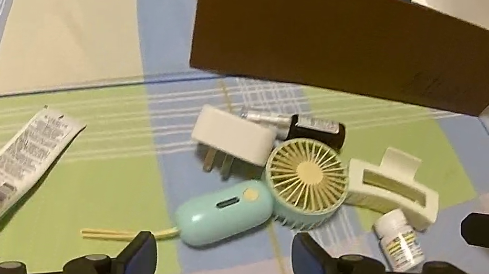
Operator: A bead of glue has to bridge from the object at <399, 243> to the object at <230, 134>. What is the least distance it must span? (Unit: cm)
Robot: about 10 centimeters
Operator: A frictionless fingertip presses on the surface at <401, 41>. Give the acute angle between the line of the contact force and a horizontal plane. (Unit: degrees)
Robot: about 1 degree
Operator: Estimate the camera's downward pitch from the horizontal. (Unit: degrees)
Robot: about 54 degrees
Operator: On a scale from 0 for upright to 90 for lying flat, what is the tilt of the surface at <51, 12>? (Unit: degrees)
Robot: about 90 degrees
